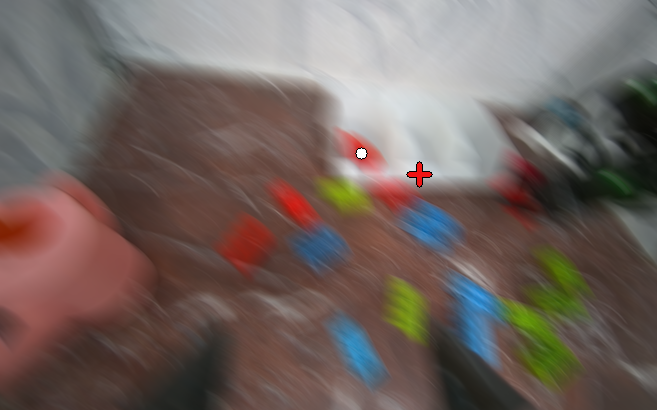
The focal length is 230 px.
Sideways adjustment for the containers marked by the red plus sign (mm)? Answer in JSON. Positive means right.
{"right_mm": 180}
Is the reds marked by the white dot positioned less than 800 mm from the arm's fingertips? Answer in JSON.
{"estimate": true}
